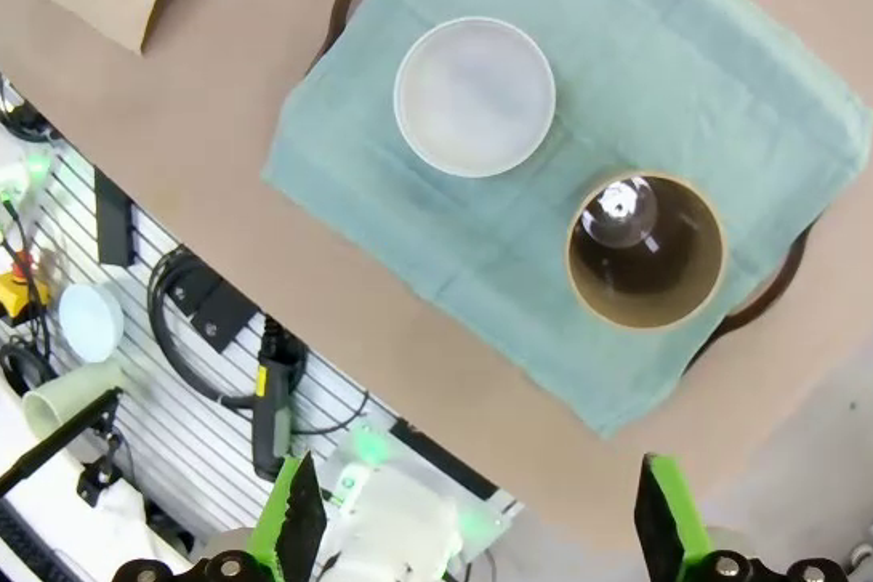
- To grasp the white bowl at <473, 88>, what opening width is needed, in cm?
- 11.3 cm.
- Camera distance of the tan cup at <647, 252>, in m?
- 0.428 m.
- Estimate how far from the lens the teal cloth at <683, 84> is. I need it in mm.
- 404 mm.
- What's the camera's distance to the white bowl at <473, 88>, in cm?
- 41.8 cm.
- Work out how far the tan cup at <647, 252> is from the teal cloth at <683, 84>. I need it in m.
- 0.134 m.
